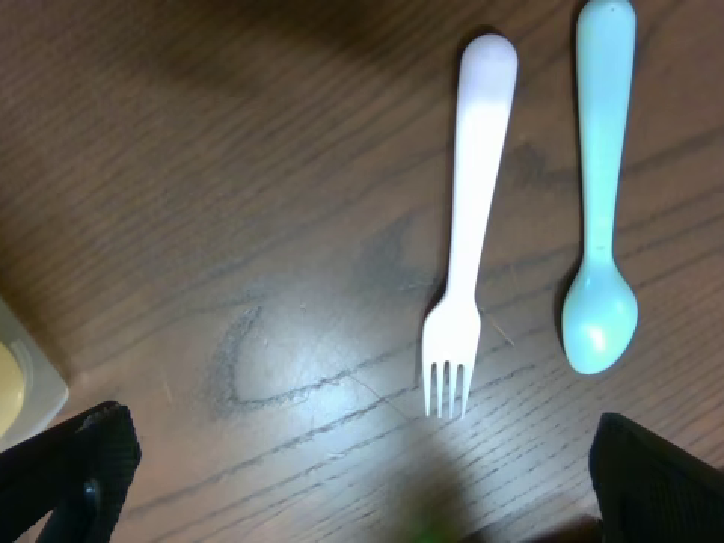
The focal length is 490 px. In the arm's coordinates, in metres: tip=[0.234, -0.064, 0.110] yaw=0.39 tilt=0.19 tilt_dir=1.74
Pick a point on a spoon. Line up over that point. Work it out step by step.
Spoon: at (599, 309)
Going straight down, the gripper lands at: (345, 281)
Error right in the picture ≈ 0.110 m
Error up in the picture ≈ -0.011 m
Picture right, in the arm's axes = (cos(yaw), sin(yaw)) = (cos(0.39), sin(0.39)) = (0.925, 0.380)
Picture up, in the arm's axes = (-sin(yaw), cos(yaw)) = (-0.380, 0.925)
Move = error right × picture right + error up × picture up = 0.110 × (0.925, 0.380) + (-0.011) × (-0.380, 0.925) = (0.106, 0.032) m
Target = tip + move = (0.234, -0.064) + (0.106, 0.032) = (0.340, -0.032) m
Length of the move = √(0.106² + 0.032²) = 0.111 m
Lined up already (within 0.02 m)? 0.111 ≥ 0.02, so no
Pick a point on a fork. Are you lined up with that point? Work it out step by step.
Fork: at (489, 59)
Going straight down, the gripper lands at: (345, 281)
Error right in the picture ≈ 0.054 m
Error up in the picture ≈ 0.090 m
Picture right, in the arm's axes = (cos(yaw), sin(yaw)) = (cos(0.39), sin(0.39)) = (0.925, 0.380)
Picture up, in the arm's axes = (-sin(yaw), cos(yaw)) = (-0.380, 0.925)
Move = error right × picture right + error up × picture up = 0.054 × (0.925, 0.380) + 0.090 × (-0.380, 0.925) = (0.016, 0.104) m
Target = tip + move = (0.234, -0.064) + (0.016, 0.104) = (0.250, 0.040) m
Length of the move = √(0.016² + 0.104²) = 0.105 m
Lined up (within 0.02 m)? 0.105 ≥ 0.02, so no
